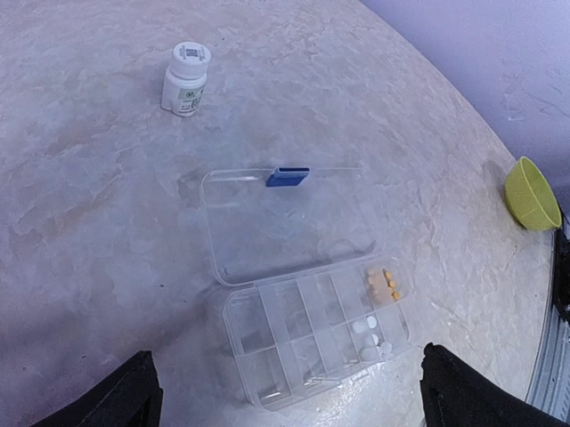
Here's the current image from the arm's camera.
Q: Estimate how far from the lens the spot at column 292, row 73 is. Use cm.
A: 29.3 cm
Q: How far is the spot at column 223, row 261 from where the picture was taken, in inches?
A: 7.0 in
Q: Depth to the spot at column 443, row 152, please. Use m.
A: 0.346 m
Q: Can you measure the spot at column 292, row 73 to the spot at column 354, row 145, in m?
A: 0.098 m
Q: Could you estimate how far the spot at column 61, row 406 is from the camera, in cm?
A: 10.4 cm
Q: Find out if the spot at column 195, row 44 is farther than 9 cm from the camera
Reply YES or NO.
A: YES
